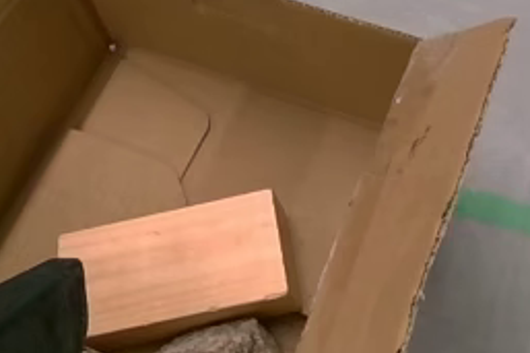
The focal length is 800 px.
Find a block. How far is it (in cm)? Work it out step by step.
Position in the image: (176, 271)
Edges: (165, 213), (190, 326)
Apparent size = sqrt((190 - 165)^2 + (326 - 213)^2) = 116 px
Actual size ≈ 6.3 cm
Depth = focal length * actual size / apparent size = 800 * 6.3 / 116 = 43.4 cm
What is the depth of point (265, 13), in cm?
43.6
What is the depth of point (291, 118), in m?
0.50
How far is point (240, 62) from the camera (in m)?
0.50
